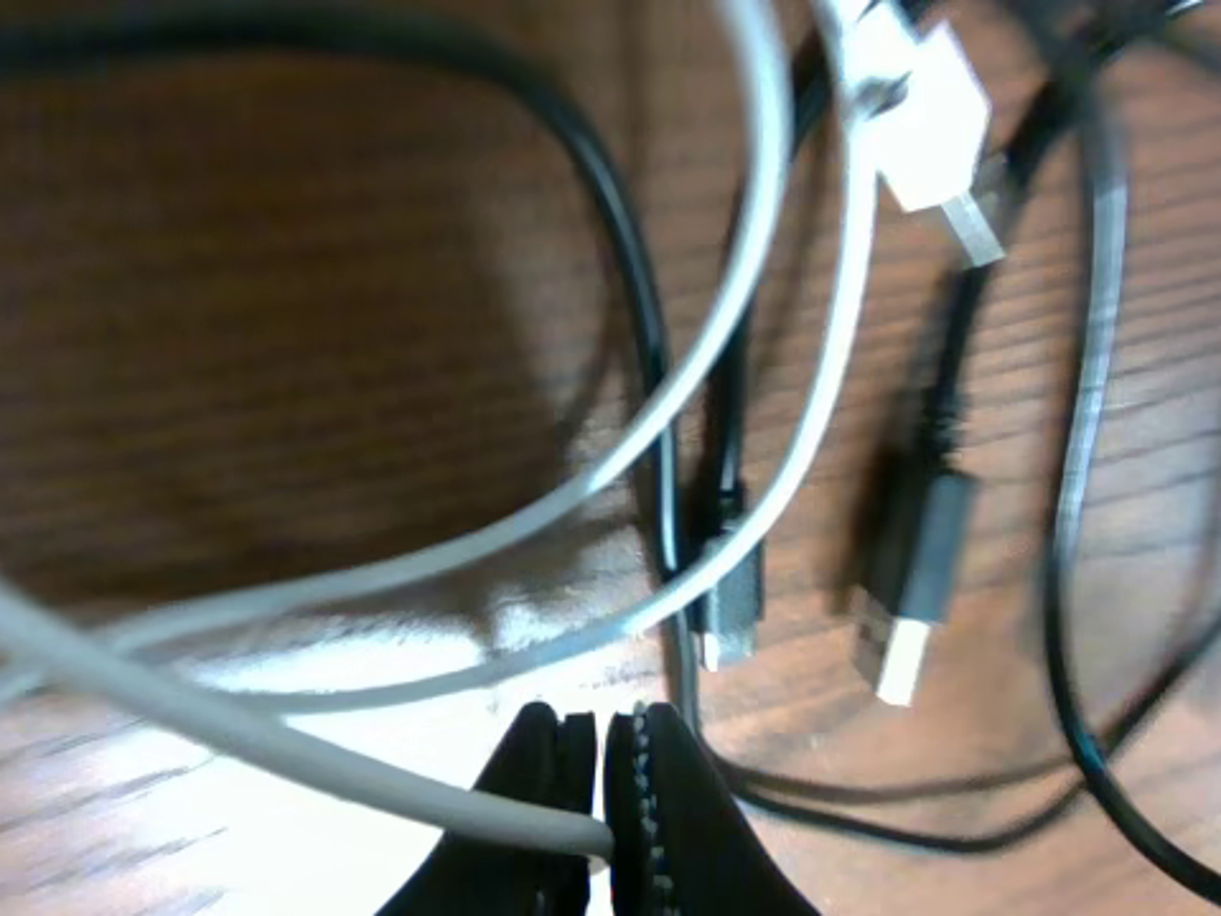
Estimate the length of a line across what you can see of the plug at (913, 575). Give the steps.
Physical size ≈ 1.3 cm
Opposite edges: (863, 562), (952, 585)
Size in pixels = √((952 - 863)² + (585 - 562)²) = 92 px
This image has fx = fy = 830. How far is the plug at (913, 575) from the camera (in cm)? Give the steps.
Depth = focal length · physical size / size in pixels = 830 · 1.3 / 92 = 11.7 cm
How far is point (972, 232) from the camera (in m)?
0.112
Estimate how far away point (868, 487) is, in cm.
12.3
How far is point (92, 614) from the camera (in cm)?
9.0
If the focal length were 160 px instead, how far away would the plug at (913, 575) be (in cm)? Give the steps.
Depth = focal length · physical size / size in pixels = 160 · 1.3 / 92 = 2.3 cm
